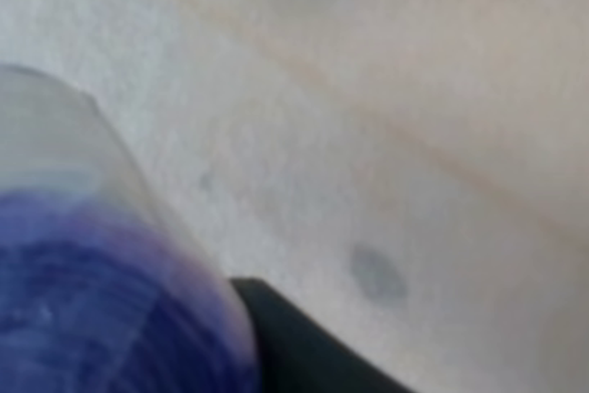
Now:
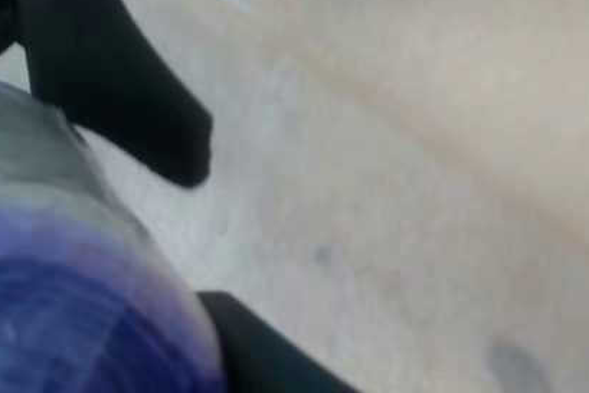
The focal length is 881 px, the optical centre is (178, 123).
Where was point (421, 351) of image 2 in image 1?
[293, 264]
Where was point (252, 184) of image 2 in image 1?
[141, 120]
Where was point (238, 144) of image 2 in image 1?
[126, 82]
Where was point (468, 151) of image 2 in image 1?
[326, 72]
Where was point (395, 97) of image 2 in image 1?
[261, 25]
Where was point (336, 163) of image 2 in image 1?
[213, 93]
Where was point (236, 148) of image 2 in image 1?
[125, 87]
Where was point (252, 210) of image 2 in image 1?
[142, 146]
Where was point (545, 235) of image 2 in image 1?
[392, 144]
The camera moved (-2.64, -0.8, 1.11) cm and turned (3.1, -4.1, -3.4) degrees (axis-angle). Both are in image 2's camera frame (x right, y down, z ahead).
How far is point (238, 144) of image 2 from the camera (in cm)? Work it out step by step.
Same point in image 1: (126, 82)
Lens distortion: small
Without the rotation = (126, 82) rotated by (-3.1, 4.1, 3.4) degrees = (190, 129)
Disparity in x = 190 - 238 = -48 px
Pixels from centre = 190 - 178 = 12 px
Depth = (focal length × move right - pixels from centre × move ahead) / disparity = (881 × (-2.64) - 12 × 1.11) / (-48) = (-2325.84 - 13.32) / (-48) = -2339.16 / (-48) = 48.7 cm
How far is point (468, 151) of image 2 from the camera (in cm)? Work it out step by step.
Same point in image 1: (326, 72)
Lens distortion: small
Without the rotation = (326, 72) rotated by (-3.1, 4.1, 3.4) degrees = (393, 130)
Disparity in x = 393 - 468 = -75 px
Pixels from centre = 393 - 178 = 215 px
Depth = (focal length × move right - pixels from centre × move ahead) / disparity = (881 × (-2.64) - 215 × 1.11) / (-75) = (-2325.84 - 238.65) / (-75) = -2564.49 / (-75) = 34.2 cm
